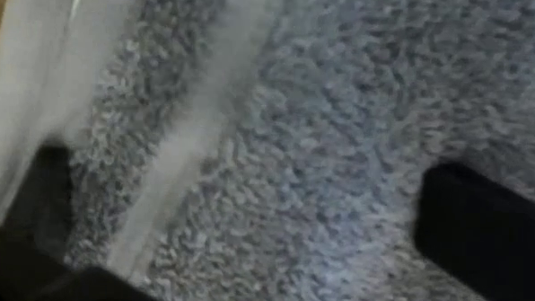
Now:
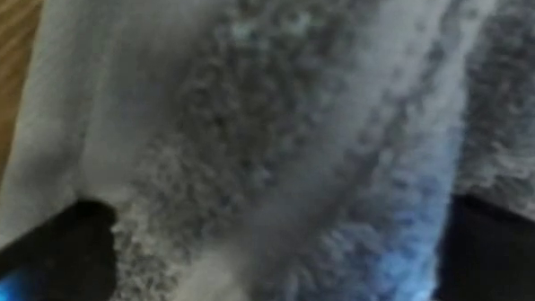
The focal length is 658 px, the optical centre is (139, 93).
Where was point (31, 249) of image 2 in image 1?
on the gripper
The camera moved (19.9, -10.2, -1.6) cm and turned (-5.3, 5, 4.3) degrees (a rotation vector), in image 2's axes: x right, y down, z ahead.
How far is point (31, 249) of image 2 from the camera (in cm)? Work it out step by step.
In image 1: it moves with the camera, so can't triangulate
Estimated depth ≈ 11.6 cm
